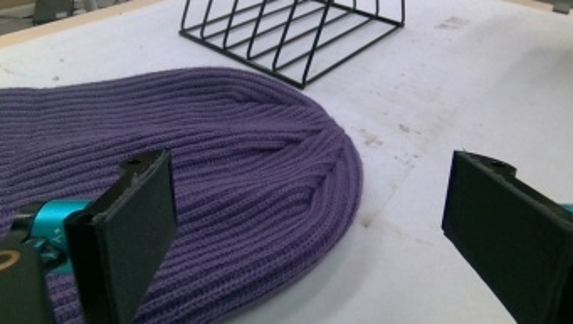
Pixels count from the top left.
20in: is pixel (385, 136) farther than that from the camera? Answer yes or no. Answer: no
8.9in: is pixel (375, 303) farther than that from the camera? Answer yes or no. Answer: no
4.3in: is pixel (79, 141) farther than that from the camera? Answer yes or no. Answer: yes
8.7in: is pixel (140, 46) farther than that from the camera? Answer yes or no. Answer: yes
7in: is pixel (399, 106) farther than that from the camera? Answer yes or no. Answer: yes
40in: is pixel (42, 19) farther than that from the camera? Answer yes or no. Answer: yes
